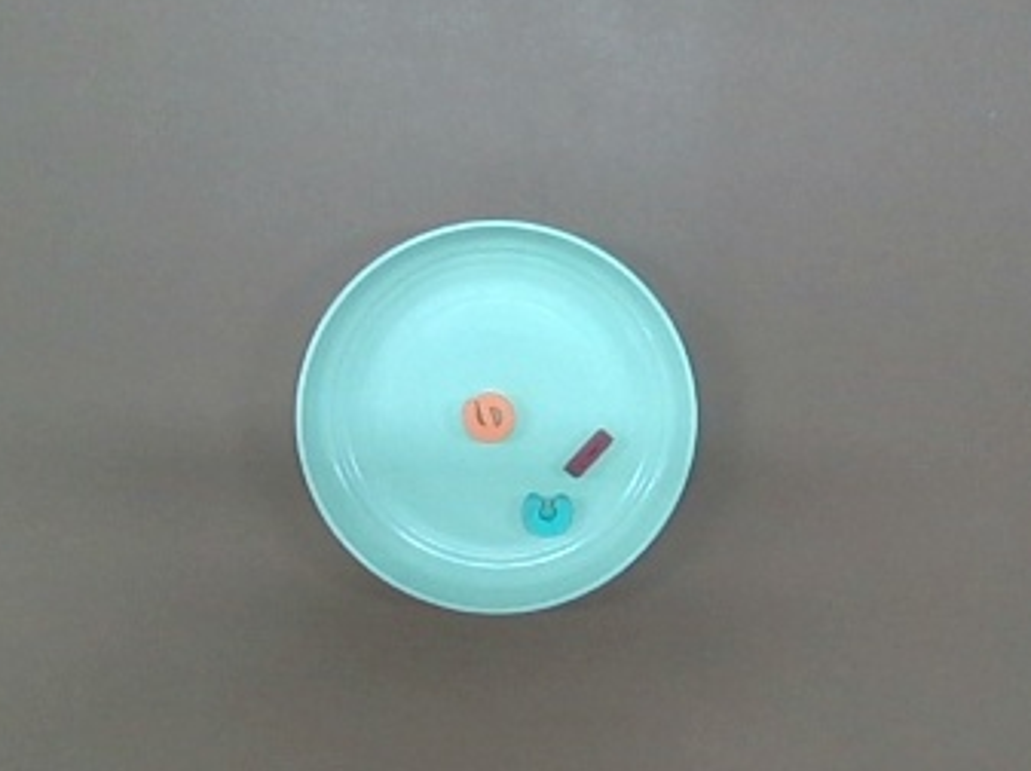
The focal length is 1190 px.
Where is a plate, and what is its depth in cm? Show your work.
Pixel: (454, 500)
Edges: (298, 417), (696, 417)
Apparent size = 696 - 298 = 398 px
Physical size ~ 19.7 cm
Depth = focal length * physical size / apparent size = 1190 * 19.7 / 398 = 58.9 cm
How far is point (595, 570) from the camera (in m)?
0.605
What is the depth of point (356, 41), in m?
0.583
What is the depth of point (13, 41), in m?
0.572
